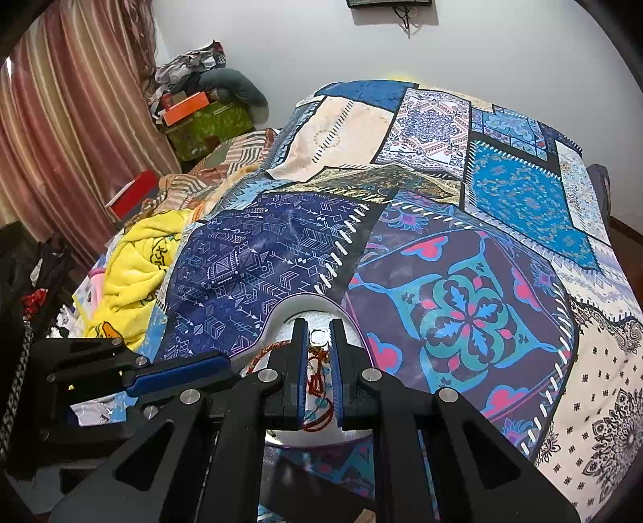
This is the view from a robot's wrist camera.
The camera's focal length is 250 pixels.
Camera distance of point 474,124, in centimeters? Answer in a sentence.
The estimated depth of point 474,124 from the camera is 38.6 centimeters.
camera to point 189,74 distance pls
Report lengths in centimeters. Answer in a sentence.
The range from the camera to point 189,74 is 102.3 centimeters.
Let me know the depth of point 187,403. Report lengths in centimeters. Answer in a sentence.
Point 187,403 appears at a camera distance of 6.2 centimeters.
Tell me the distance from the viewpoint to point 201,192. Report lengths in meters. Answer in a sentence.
The distance from the camera to point 201,192 is 0.766 meters.
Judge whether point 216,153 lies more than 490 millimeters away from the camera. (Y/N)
Y
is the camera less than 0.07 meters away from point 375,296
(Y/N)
N
